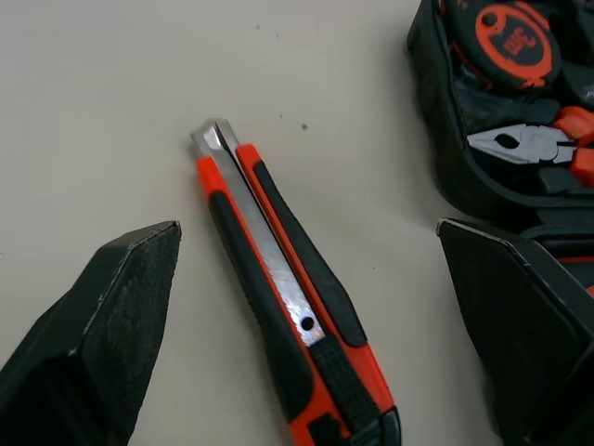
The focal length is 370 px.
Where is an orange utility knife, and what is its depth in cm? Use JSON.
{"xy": [337, 403], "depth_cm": 11.7}
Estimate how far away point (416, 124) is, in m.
0.178
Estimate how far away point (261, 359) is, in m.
0.128
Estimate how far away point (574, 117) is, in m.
0.175
